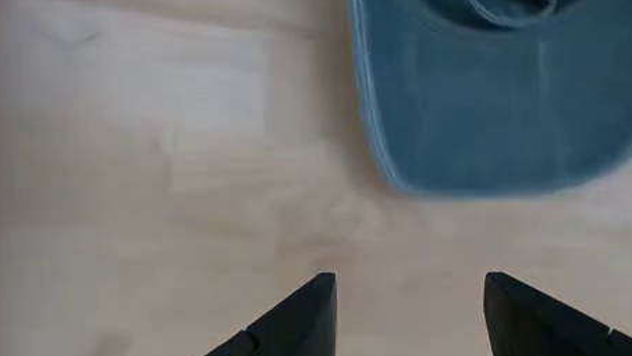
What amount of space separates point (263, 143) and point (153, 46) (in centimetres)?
6.2

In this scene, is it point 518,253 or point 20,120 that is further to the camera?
point 518,253

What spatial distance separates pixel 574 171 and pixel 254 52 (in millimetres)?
166

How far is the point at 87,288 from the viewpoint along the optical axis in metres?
0.205

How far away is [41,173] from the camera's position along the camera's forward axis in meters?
0.202

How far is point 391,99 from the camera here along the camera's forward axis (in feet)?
0.617

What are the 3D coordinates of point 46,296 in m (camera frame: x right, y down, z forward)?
(-0.115, 0.052, 0.203)

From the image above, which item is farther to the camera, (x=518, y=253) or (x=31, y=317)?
(x=518, y=253)

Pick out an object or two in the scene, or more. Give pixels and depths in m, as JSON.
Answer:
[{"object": "blue-grey hat", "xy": [517, 81], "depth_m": 0.216}]

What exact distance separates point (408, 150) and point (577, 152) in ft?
0.297

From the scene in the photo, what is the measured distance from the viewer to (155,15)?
207mm

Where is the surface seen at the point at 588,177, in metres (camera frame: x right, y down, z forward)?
(0.136, -0.001, 0.211)

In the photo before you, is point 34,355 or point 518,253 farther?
point 518,253

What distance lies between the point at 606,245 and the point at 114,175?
26.1cm

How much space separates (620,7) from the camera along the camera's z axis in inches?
7.93

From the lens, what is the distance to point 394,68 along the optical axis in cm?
18.9

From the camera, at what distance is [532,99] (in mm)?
217

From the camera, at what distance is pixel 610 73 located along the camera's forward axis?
0.674ft
